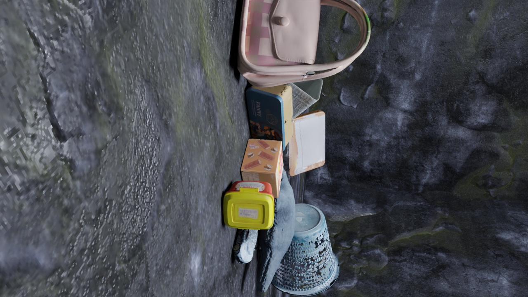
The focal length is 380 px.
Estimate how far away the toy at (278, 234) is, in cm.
97.1
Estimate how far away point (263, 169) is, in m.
0.81
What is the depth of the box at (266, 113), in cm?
83.6
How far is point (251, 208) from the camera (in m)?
0.66
